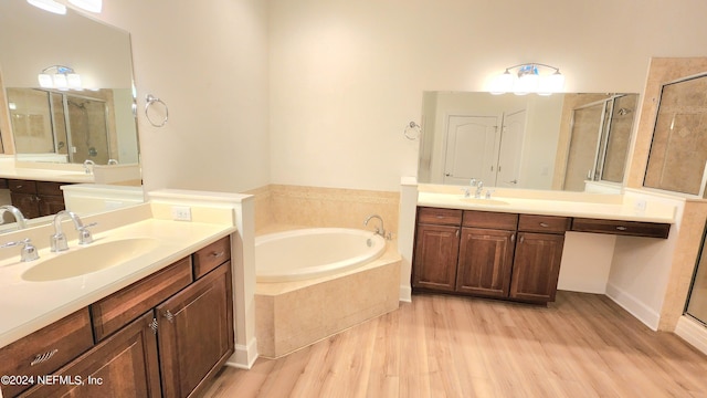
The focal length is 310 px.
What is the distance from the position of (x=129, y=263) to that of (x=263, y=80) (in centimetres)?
236

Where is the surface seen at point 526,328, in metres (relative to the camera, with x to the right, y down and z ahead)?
(1.31, 0.98, 2.33)

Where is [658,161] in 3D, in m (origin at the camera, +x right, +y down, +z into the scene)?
(2.59, -0.31, 2.62)

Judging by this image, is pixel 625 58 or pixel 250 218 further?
pixel 625 58

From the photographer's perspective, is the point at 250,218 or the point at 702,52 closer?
the point at 250,218

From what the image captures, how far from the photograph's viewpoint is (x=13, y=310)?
84cm

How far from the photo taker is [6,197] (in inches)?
50.1

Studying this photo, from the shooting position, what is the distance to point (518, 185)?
2928 mm

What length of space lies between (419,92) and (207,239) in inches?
90.1

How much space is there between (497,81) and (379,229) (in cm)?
174

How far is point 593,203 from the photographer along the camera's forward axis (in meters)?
2.81

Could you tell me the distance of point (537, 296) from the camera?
2.56 metres

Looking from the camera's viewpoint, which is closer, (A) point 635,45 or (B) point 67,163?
(B) point 67,163

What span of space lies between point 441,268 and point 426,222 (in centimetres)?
42

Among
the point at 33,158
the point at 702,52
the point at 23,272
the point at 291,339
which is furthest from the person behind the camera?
the point at 702,52

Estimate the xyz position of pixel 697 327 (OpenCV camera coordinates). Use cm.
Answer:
(242, 90, 216)

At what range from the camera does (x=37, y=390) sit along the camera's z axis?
0.83 m

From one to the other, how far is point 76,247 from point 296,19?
8.67 feet

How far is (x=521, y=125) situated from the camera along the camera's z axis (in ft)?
9.27

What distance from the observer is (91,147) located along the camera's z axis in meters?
1.57

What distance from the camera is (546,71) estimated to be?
2734mm

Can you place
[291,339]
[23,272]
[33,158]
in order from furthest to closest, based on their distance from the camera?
[291,339]
[33,158]
[23,272]

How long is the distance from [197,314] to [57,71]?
130 cm
